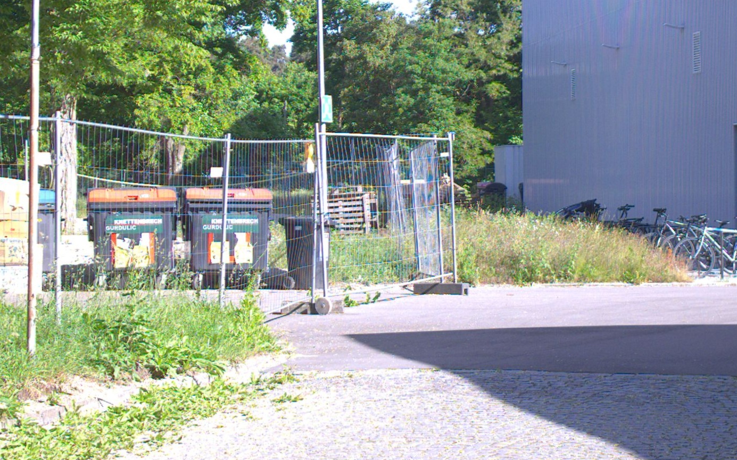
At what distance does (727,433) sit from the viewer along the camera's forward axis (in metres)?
11.1

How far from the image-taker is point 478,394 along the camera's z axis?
42.1ft

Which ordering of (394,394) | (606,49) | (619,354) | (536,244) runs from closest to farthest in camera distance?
(394,394)
(619,354)
(536,244)
(606,49)

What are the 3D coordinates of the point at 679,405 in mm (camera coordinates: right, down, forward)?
(2095, 1174, 12325)

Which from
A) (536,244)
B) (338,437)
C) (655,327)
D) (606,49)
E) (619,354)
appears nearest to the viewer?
(338,437)

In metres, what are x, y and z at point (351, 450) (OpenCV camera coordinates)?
(-0.10, 1.23, 10.26)

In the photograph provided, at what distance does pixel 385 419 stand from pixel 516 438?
3.71 feet

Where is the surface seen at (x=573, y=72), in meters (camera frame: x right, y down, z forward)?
(7.95, -6.07, 70.64)

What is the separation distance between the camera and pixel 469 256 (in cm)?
2725

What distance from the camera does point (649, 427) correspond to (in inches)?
444

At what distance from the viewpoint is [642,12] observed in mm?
60219

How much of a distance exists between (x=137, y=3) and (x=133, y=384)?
1718 centimetres

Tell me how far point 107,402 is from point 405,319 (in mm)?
7770

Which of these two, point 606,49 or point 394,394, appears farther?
point 606,49

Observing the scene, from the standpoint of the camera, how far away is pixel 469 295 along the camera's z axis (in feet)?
76.8

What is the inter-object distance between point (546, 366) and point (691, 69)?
40863 millimetres

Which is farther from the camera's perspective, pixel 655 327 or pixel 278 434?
pixel 655 327

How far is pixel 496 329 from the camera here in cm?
1839

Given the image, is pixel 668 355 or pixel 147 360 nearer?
pixel 147 360

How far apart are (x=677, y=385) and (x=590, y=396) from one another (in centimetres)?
93

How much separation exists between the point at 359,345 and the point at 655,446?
23.1 feet

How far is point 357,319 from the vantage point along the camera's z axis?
65.5ft

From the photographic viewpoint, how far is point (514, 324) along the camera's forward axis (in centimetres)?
1883
